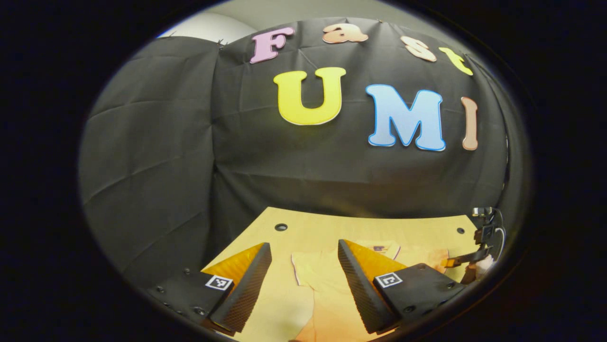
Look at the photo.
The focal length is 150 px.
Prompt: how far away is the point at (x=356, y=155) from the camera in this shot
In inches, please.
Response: About 24.6 inches

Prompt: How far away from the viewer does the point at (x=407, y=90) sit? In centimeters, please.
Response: About 47.0 centimeters

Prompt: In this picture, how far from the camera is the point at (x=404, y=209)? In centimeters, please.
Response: About 60.6 centimeters

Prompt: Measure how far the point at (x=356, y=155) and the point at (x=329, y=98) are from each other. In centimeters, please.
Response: About 31.3 centimeters

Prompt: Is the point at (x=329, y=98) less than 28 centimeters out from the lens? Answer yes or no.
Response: No

